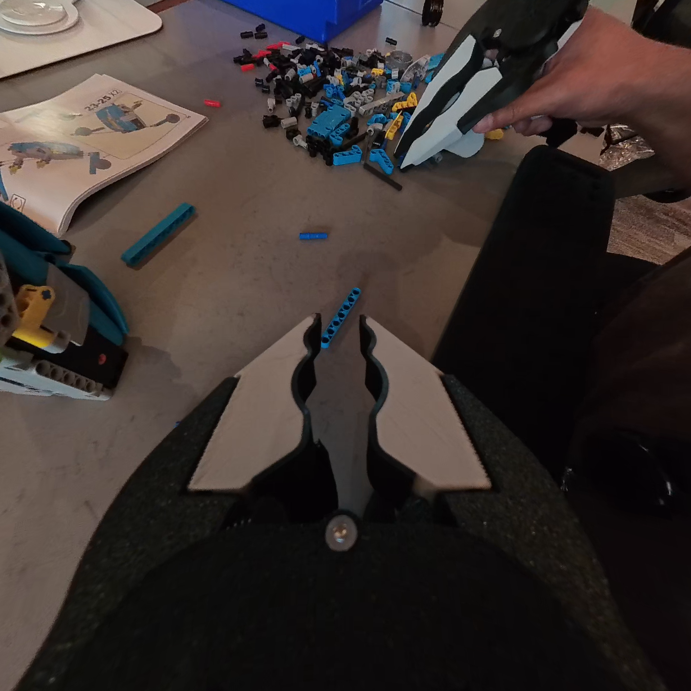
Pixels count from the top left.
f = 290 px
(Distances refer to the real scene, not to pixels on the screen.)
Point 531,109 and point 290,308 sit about 26.3 cm from each other.
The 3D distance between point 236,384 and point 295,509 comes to 11.5 cm.
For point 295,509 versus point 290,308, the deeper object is point 290,308.
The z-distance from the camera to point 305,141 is 30.6 cm.
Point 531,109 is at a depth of 24.4 cm.
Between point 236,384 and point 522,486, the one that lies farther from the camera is point 236,384.
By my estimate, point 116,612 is 4.3 cm from the camera.
